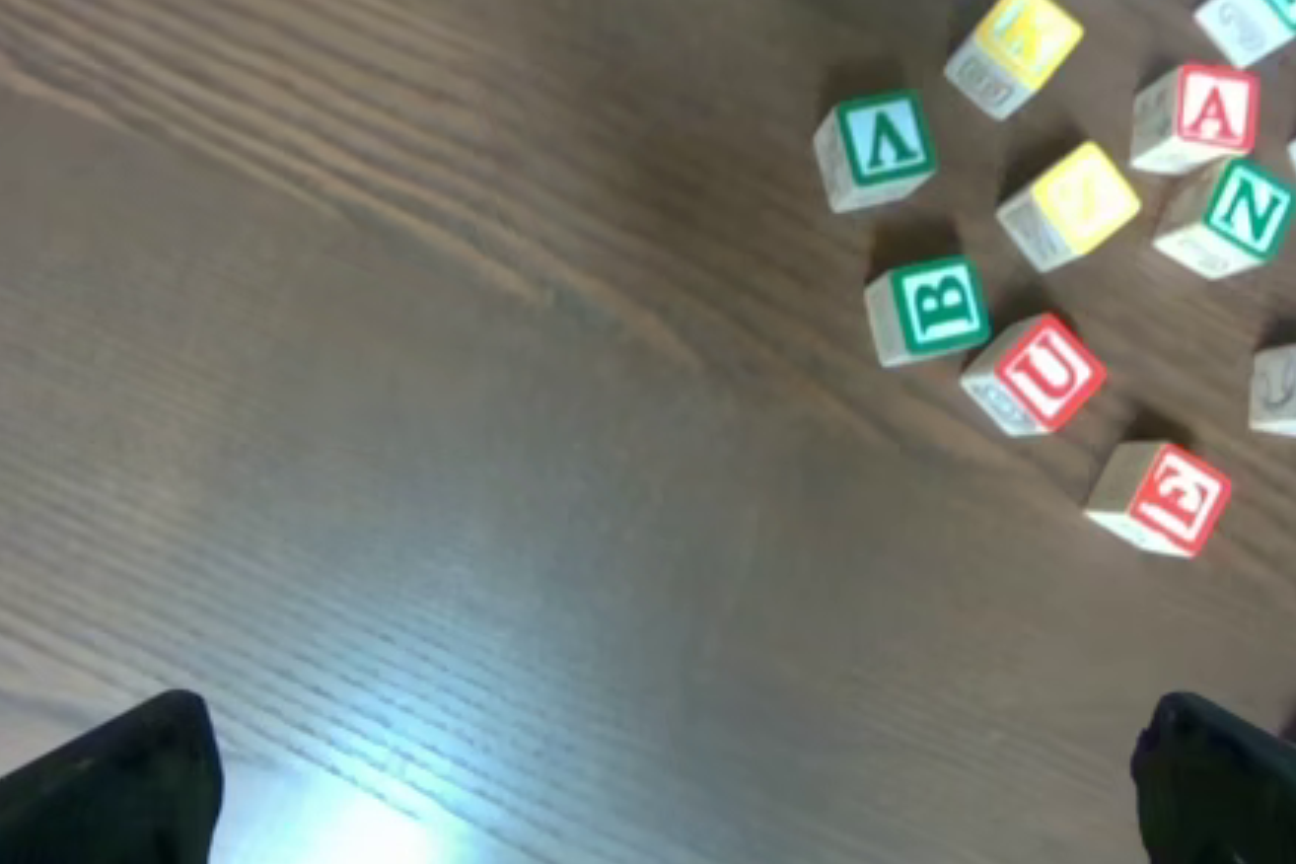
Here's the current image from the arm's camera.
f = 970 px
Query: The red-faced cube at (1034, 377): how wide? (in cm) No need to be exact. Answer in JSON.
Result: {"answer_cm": 4}
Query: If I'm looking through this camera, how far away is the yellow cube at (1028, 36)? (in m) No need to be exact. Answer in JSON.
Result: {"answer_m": 0.33}
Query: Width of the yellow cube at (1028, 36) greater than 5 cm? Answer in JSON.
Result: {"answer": false}
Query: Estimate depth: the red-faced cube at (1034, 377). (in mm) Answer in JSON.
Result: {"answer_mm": 324}
